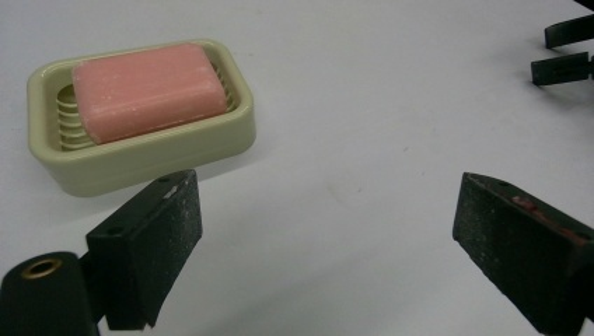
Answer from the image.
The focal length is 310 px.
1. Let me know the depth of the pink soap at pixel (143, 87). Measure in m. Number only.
0.169
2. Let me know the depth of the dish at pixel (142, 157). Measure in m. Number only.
0.170
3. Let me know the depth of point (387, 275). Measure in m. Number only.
0.173
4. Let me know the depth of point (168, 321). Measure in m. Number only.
0.147
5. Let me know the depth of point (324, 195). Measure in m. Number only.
0.196
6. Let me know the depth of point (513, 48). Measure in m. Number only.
0.327
